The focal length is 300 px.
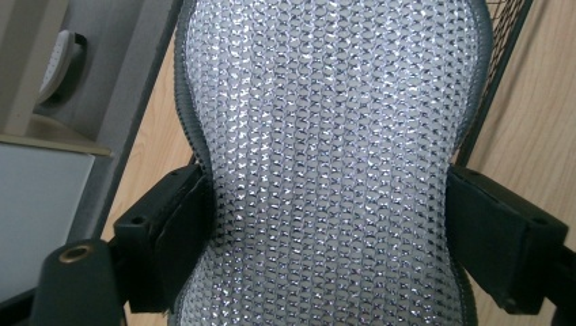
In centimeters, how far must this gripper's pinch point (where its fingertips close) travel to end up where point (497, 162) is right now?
17.8

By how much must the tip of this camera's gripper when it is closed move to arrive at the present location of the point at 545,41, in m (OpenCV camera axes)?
(0.177, -0.096, 0.099)

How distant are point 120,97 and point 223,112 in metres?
1.399

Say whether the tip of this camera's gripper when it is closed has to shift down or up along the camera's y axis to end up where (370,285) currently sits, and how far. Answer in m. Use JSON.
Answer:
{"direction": "down", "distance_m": 0.028}

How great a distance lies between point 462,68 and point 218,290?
0.096 metres

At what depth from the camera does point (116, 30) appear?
132.1 cm

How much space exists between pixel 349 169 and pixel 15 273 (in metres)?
1.607

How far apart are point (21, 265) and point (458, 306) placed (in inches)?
63.01

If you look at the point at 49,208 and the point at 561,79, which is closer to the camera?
the point at 561,79

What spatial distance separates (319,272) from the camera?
86mm

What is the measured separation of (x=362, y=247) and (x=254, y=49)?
6.5 cm

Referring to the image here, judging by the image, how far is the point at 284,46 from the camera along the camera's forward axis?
84 mm

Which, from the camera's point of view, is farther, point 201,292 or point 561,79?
point 561,79

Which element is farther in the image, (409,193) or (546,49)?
(546,49)

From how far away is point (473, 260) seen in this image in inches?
3.03

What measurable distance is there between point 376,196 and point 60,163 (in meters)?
1.384

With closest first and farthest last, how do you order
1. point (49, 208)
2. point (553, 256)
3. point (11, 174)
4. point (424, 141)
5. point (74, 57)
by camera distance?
point (553, 256), point (424, 141), point (11, 174), point (49, 208), point (74, 57)

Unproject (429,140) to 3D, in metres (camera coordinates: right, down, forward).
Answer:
(0.040, -0.006, 0.083)

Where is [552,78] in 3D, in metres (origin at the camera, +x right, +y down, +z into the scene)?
(0.188, -0.061, 0.208)

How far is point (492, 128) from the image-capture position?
22.0cm

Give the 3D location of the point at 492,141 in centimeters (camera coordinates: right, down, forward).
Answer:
(15.3, -1.6, 21.9)

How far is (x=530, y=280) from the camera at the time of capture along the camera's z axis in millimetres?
65

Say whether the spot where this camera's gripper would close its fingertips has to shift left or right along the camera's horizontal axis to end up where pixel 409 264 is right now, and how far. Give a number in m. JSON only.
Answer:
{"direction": "right", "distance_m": 0.025}

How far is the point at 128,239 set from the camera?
6.2 cm

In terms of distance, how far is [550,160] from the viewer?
0.203m

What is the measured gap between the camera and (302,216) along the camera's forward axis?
0.279 feet

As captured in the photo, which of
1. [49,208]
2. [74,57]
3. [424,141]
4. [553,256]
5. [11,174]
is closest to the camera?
[553,256]
